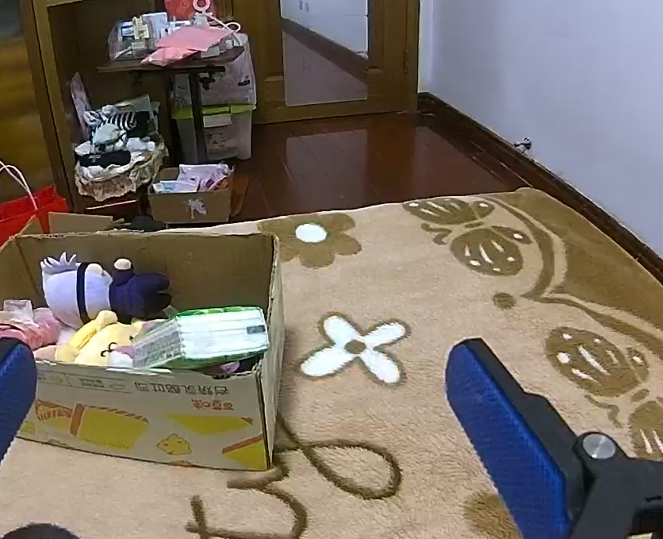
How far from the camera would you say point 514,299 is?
0.467m

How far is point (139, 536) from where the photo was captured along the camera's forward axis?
278mm

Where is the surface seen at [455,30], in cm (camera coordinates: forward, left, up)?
(187.5, -56.9, 98.7)

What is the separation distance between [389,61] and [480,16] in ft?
1.785

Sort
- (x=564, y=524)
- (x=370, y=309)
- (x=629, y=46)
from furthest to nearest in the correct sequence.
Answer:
1. (x=629, y=46)
2. (x=370, y=309)
3. (x=564, y=524)

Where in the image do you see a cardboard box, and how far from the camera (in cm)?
[157, 421], 29.1 cm

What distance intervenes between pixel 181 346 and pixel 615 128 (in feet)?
4.601

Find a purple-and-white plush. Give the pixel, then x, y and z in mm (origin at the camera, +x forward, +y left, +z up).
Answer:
(101,286), at (359, 181, -17)

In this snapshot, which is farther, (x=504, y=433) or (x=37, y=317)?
(x=37, y=317)

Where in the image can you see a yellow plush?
(101,342)

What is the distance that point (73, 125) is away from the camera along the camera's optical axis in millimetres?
1312

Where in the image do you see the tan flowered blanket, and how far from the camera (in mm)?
(403, 429), 354 mm

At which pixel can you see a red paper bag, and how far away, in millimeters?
[14, 215], 913 millimeters

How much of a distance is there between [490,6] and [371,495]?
180.9 cm

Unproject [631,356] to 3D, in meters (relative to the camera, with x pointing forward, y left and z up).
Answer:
(0.412, -0.298, -0.093)

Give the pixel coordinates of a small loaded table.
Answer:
(218,61)

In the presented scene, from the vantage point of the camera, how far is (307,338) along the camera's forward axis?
1.429ft

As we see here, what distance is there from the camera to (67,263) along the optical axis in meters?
0.349

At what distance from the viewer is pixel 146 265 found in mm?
386

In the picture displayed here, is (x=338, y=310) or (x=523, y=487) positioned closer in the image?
(x=523, y=487)

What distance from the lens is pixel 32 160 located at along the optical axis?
4.396 ft

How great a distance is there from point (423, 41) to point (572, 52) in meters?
0.966

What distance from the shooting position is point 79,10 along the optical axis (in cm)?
124.9
